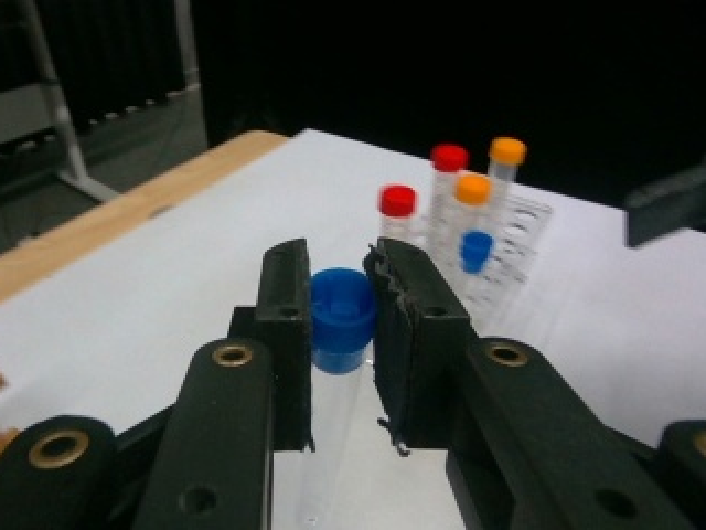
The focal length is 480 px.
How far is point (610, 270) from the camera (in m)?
0.415
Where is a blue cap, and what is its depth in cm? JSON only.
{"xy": [343, 292], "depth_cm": 9.4}
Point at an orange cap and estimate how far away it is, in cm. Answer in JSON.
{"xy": [508, 149], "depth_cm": 33.2}
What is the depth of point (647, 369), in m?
0.328
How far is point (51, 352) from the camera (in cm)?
34.4
